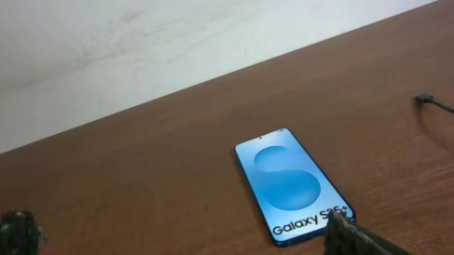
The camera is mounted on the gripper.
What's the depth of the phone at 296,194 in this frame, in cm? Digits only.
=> 30
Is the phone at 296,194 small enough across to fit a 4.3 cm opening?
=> No
